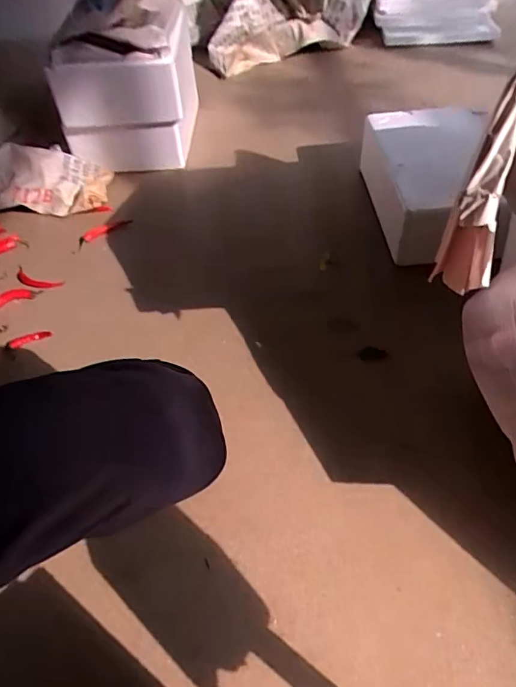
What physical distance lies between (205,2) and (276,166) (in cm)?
111.4

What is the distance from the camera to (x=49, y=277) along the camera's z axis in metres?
1.11

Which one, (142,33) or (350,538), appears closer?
(350,538)

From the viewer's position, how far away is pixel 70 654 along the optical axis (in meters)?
0.60

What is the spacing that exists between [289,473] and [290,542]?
10.6 centimetres

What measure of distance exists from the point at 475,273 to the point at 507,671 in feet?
1.51

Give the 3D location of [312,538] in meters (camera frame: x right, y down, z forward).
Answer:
(0.075, 0.271, 0.667)

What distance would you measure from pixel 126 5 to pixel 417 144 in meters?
0.79

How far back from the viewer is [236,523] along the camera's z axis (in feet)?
2.25

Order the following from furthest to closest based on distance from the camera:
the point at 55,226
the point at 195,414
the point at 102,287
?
the point at 55,226 > the point at 102,287 > the point at 195,414

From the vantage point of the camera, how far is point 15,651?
60.7cm

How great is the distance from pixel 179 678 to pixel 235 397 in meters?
0.41

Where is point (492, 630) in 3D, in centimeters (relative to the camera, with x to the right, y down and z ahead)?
(28.6, 35.0, 58.2)

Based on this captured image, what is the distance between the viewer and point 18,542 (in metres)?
0.40

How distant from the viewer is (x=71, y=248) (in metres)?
1.19

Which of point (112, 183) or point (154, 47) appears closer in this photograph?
point (154, 47)

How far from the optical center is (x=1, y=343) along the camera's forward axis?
96.7cm

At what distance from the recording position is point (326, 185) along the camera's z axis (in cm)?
134.5

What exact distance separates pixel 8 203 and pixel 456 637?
4.255 ft

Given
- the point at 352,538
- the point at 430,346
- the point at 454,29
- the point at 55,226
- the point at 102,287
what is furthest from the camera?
the point at 454,29

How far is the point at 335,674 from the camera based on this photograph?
22.29 inches

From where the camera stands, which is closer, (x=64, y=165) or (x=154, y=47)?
(x=154, y=47)

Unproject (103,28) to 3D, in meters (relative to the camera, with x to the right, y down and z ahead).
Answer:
(-0.390, -0.796, 1.244)
